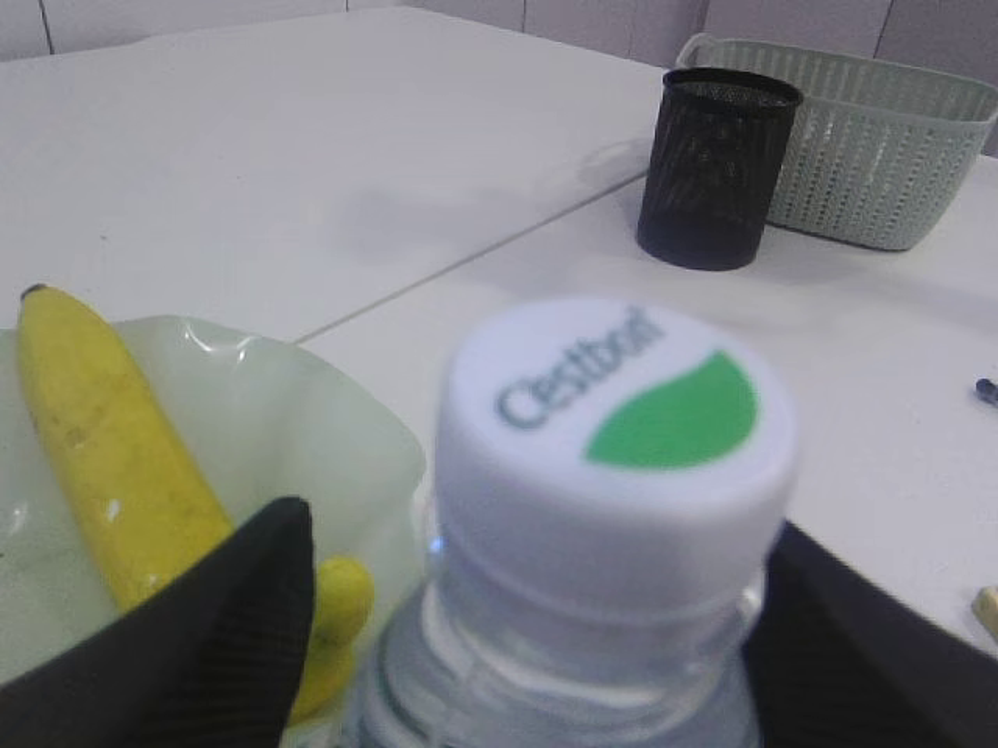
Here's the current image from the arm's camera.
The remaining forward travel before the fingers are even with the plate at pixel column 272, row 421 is 16.1 cm.
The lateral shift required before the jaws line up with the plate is 9.0 cm left.
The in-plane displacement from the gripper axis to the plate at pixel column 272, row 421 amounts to 9.0 cm left and 5.8 cm down.
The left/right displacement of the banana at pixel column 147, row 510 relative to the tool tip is 11.2 cm left.
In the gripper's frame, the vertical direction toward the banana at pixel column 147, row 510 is down.
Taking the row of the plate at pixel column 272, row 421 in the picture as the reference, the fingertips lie below it.
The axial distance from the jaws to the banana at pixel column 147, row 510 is 10.4 cm.
